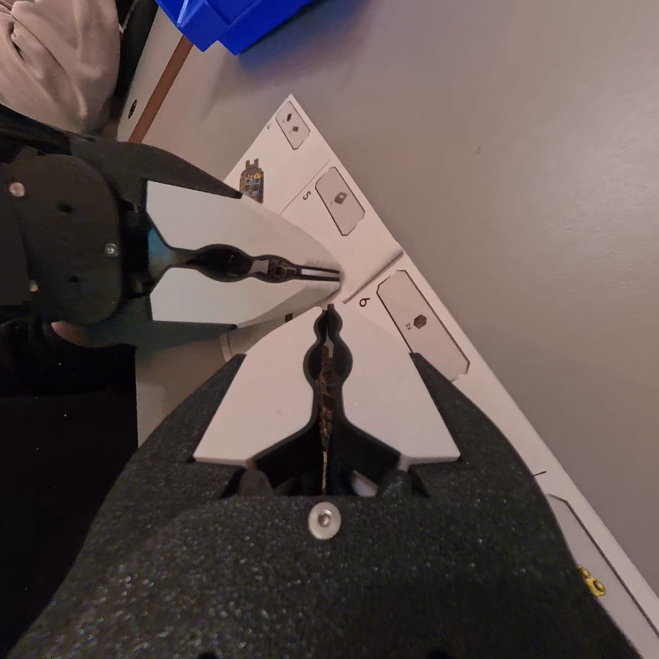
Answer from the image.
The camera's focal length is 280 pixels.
<question>distance from camera to the surface at 641,650? (in inches)</question>
<answer>2.8 in</answer>
<question>What's the depth to the surface at 34,59? (in inches)</question>
<answer>17.3 in</answer>
<question>Check: the surface at 447,24 nearer than 3.8 in to camera? (yes/no)</question>
<answer>no</answer>
<question>Which has the larger depth value, the surface at 561,338 or the surface at 78,84?</question>
<answer>the surface at 78,84</answer>
<question>Given 1 in, is the surface at 181,422 nearer the camera than that? (yes/no)</question>
<answer>no</answer>
